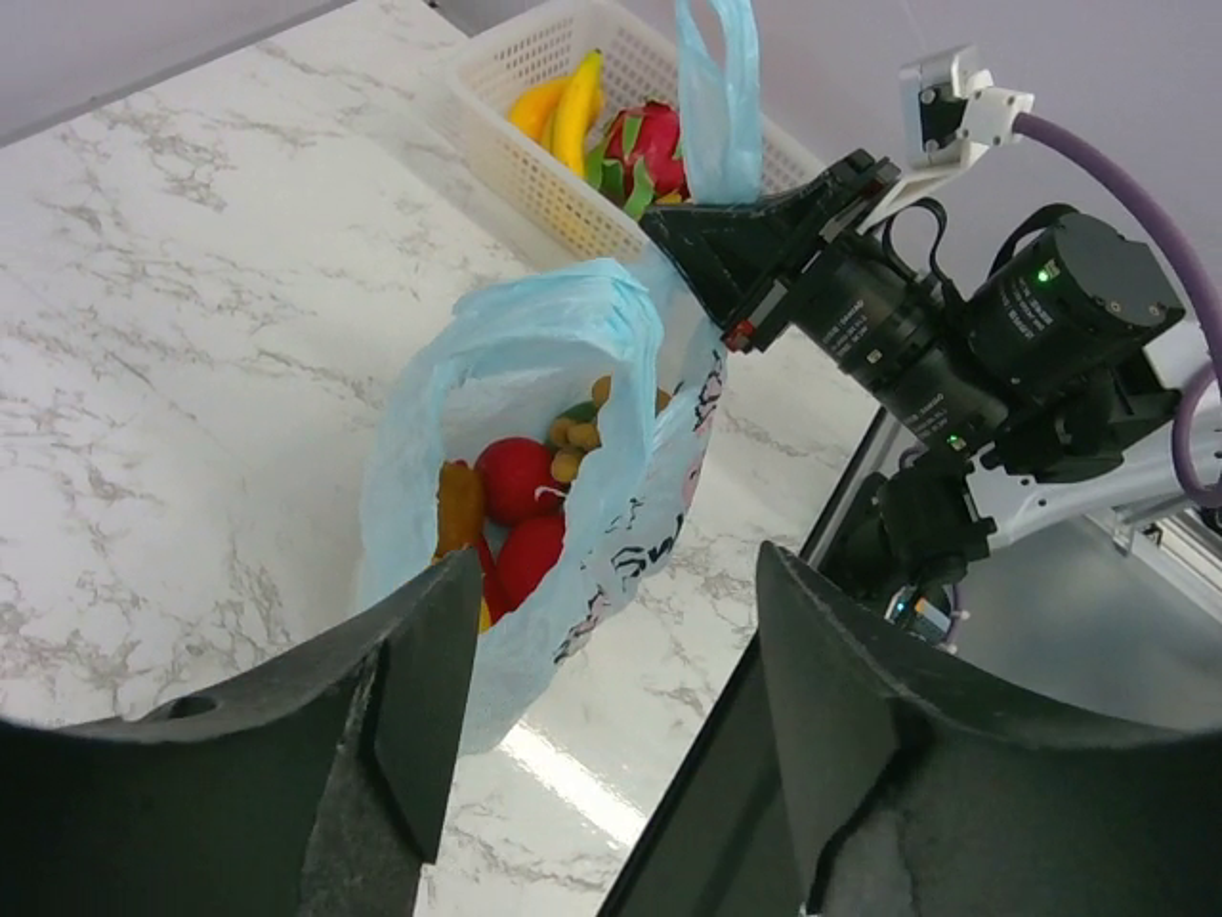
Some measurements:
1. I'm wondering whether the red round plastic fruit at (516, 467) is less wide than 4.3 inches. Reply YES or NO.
YES.
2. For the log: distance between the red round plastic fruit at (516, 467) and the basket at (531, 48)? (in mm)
452
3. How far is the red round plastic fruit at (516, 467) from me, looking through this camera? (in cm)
52.8
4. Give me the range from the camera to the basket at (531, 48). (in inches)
28.6
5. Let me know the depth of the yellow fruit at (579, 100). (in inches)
26.5
